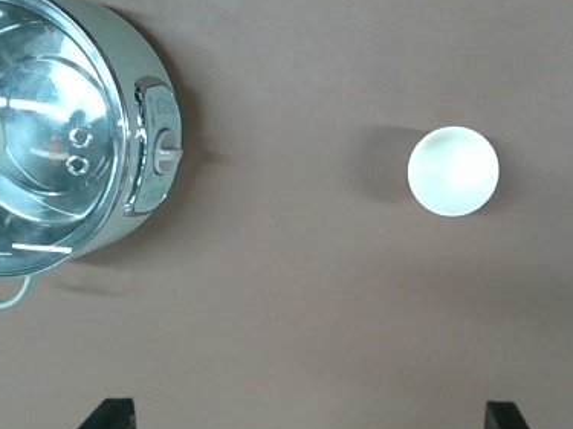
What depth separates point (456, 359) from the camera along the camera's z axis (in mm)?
609

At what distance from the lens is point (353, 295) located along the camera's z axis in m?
0.61

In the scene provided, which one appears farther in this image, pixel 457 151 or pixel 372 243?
pixel 372 243

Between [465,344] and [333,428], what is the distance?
0.17 meters

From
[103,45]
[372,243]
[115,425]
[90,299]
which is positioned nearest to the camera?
[115,425]

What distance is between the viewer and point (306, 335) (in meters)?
0.63

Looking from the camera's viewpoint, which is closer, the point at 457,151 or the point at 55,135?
the point at 457,151

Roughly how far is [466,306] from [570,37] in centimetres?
28.3

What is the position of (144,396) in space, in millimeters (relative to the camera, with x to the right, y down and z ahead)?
(-155, 202, 676)

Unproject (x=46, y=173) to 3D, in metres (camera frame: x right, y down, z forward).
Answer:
(-0.219, -0.038, 0.568)

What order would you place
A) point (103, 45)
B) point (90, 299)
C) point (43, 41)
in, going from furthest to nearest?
point (90, 299) > point (43, 41) > point (103, 45)

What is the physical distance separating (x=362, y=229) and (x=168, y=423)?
0.31 metres

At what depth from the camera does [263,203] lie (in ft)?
2.01

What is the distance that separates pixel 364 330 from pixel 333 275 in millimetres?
68

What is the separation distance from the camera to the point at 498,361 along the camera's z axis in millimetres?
602

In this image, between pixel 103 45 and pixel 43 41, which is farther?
pixel 43 41

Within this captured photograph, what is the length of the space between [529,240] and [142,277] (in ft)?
1.33

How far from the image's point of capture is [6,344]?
690 millimetres

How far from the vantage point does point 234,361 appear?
0.65 meters

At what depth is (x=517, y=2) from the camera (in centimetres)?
53.4

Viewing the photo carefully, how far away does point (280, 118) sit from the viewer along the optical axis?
1.943 ft

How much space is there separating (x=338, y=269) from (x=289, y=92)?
18.6 centimetres

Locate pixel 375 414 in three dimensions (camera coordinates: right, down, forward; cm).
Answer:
(9.7, 21.7, 63.6)
